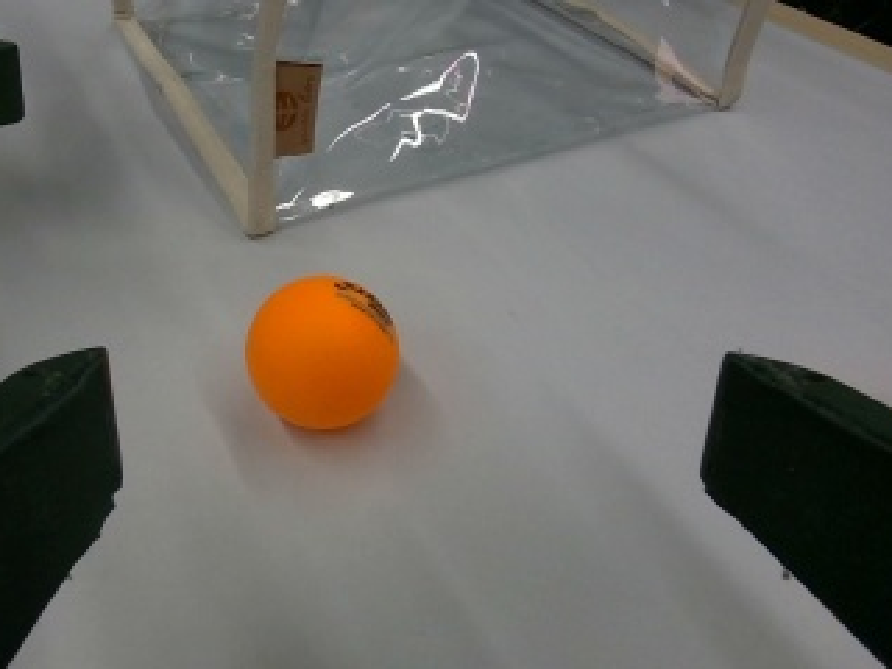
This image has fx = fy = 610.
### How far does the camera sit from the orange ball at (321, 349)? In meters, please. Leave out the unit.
0.14

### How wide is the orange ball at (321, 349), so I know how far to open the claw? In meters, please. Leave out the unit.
0.04

